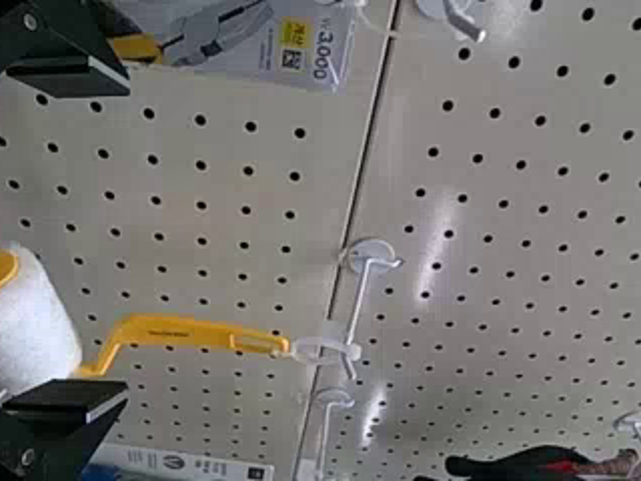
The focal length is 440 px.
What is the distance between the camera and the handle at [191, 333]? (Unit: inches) 9.2 in
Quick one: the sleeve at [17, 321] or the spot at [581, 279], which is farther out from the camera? the spot at [581, 279]
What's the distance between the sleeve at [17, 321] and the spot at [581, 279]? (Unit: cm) 36.1 cm
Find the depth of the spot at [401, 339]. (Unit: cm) 36.5 cm
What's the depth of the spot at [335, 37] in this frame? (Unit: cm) 15.4 cm
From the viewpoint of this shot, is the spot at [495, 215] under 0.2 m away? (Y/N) N
